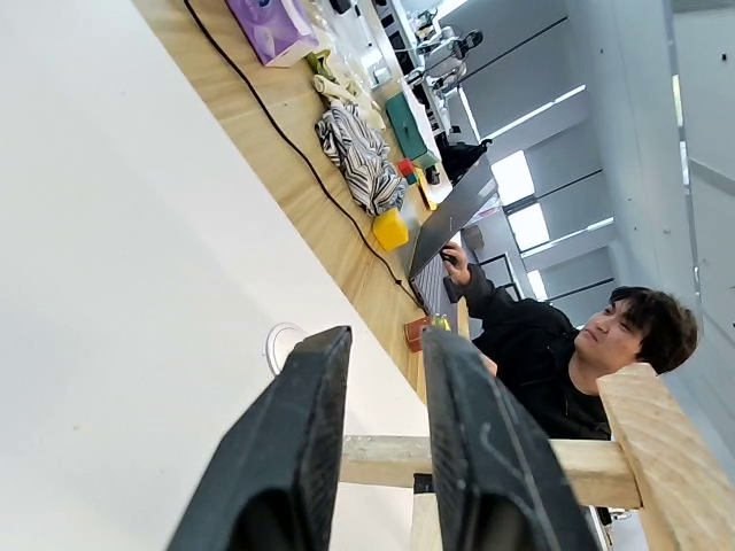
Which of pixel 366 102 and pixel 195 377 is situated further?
pixel 366 102

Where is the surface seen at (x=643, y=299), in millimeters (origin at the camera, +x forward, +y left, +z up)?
(837, -636, 9)

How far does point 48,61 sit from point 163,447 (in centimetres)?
24.4

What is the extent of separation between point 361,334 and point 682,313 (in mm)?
804

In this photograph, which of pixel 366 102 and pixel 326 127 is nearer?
pixel 326 127

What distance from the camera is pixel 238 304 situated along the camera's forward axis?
0.919 feet

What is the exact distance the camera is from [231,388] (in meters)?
0.248

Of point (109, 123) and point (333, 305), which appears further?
point (333, 305)

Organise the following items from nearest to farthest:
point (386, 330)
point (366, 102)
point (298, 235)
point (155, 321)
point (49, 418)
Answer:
1. point (49, 418)
2. point (155, 321)
3. point (298, 235)
4. point (386, 330)
5. point (366, 102)

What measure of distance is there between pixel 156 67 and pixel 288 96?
0.263m

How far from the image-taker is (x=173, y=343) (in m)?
0.221

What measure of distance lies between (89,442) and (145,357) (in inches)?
2.02

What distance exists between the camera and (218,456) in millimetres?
60

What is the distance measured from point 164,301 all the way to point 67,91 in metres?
0.143

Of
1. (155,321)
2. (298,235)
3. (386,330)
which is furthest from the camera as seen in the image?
(386,330)

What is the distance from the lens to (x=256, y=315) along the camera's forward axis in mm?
293

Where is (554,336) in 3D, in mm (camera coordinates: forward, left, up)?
(990, -499, -98)

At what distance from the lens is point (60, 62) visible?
215mm

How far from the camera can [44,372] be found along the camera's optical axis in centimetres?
16.0

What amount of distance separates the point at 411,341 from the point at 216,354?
0.402m

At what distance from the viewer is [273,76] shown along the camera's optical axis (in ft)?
1.637

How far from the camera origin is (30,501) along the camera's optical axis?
0.140 metres

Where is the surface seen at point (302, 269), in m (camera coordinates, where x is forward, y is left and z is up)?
(0.376, 0.082, 0.036)
